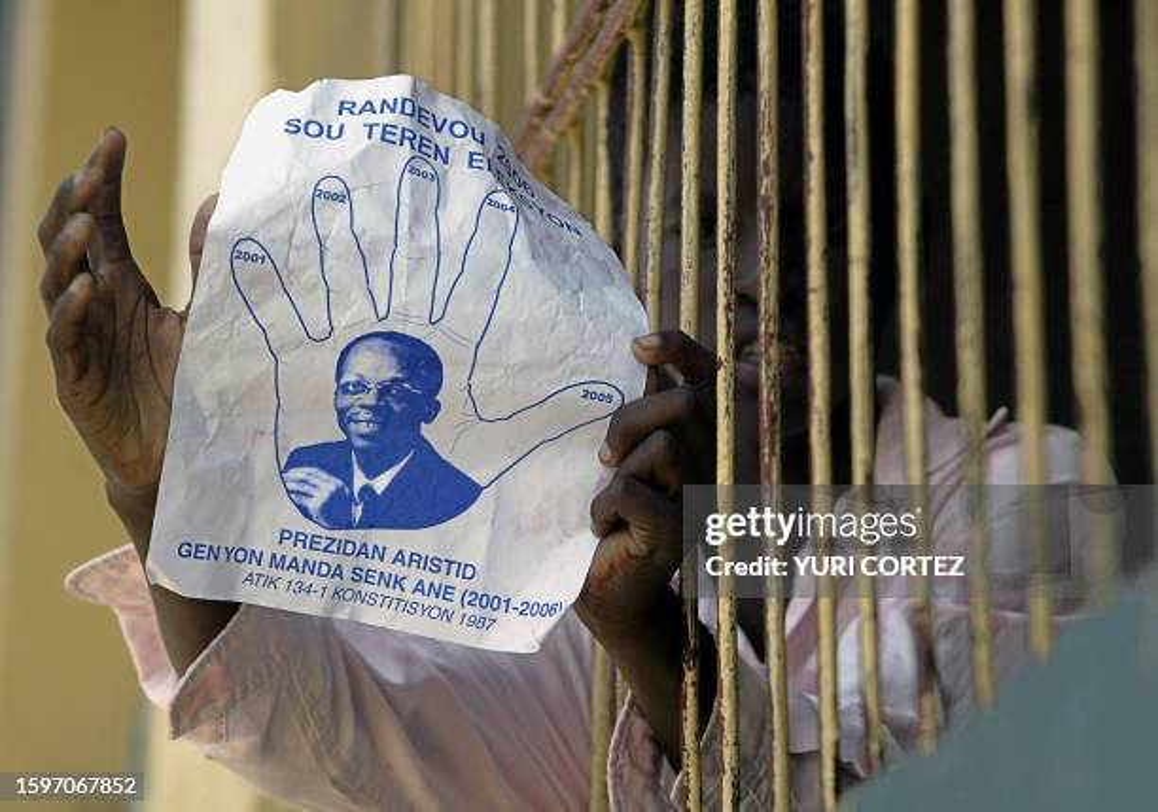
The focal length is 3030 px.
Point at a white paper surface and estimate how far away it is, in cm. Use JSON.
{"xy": [409, 388], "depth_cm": 143.5}
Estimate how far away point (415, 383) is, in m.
1.44
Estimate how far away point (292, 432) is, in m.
1.43
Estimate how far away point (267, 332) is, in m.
1.42
